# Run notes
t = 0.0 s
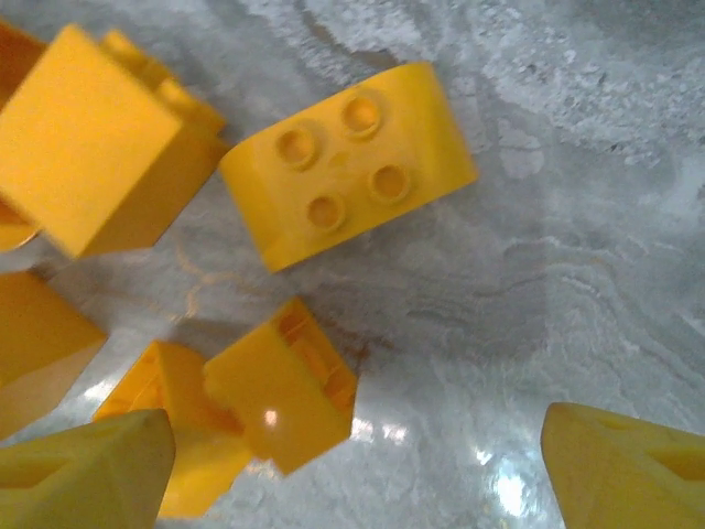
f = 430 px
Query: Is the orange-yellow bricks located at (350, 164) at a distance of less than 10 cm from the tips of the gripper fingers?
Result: yes
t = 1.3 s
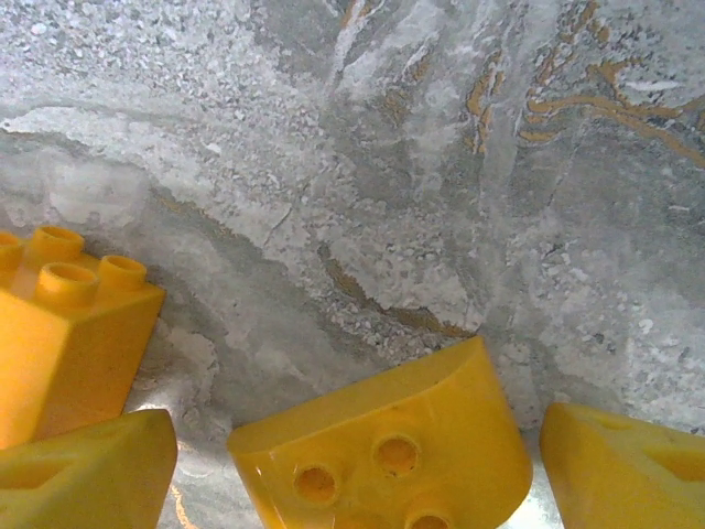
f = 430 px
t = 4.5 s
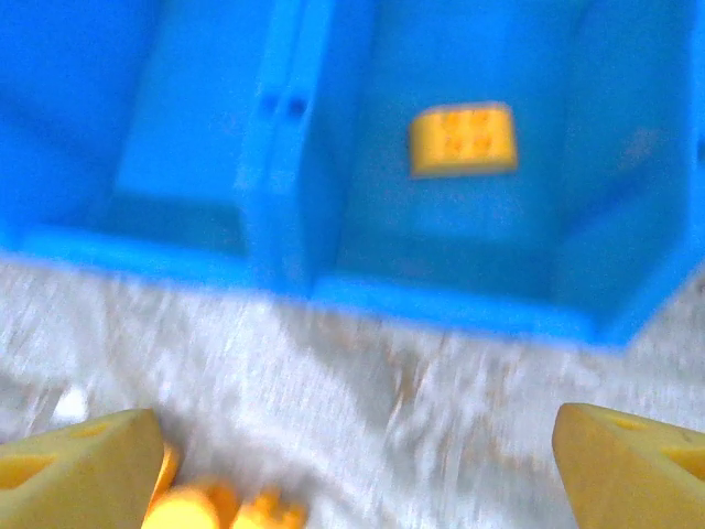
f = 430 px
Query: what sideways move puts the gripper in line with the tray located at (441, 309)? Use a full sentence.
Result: Centering the tool tip on the tray located at (441, 309) calls for a sideways translation of 3.8 cm right.
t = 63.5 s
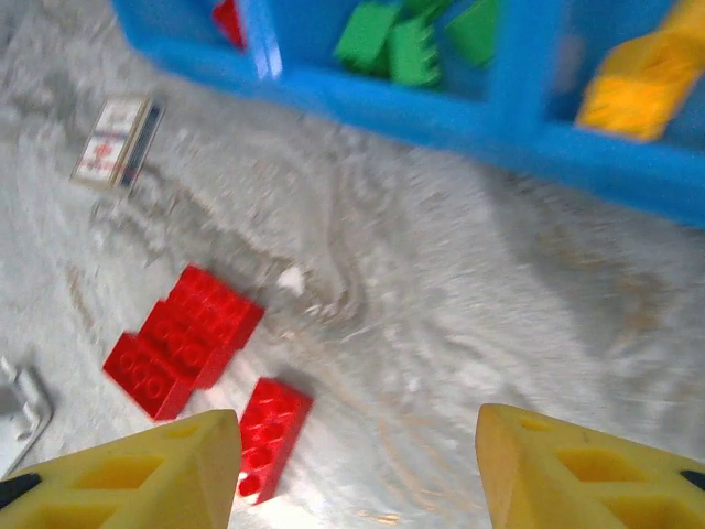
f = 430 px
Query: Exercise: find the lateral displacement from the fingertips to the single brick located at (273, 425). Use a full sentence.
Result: The left/right gap between the gripper fingers and the single brick located at (273, 425) measures 4.7 cm left.
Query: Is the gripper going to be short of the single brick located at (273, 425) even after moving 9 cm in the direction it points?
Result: yes
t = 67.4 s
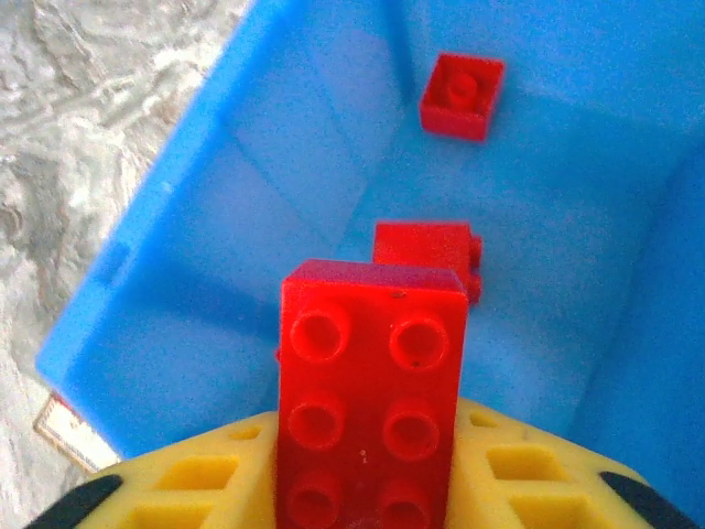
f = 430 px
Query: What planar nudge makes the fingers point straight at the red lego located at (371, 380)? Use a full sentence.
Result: For the TCP to aim directly at the red lego located at (371, 380), the required in-plane correction is 0.2 cm right and 2.3 cm up.
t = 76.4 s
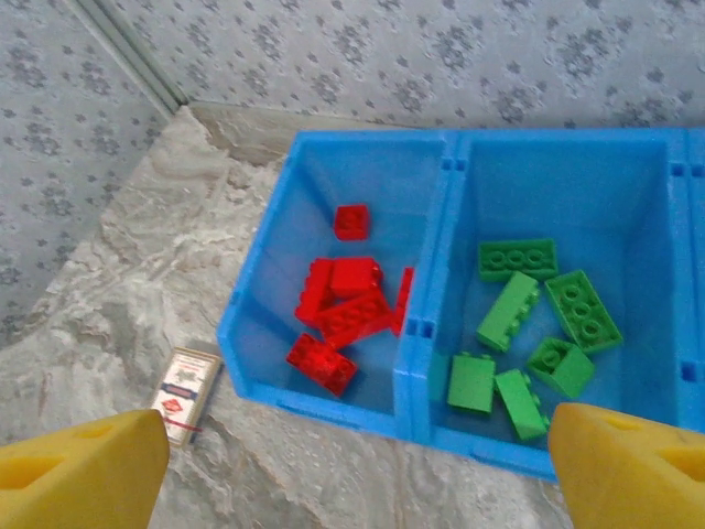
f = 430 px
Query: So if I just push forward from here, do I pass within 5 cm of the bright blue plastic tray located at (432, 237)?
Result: no
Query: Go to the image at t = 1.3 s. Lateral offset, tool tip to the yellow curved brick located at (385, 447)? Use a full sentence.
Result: To line the gripper up with the yellow curved brick located at (385, 447), it needs to move 0.5 cm right.
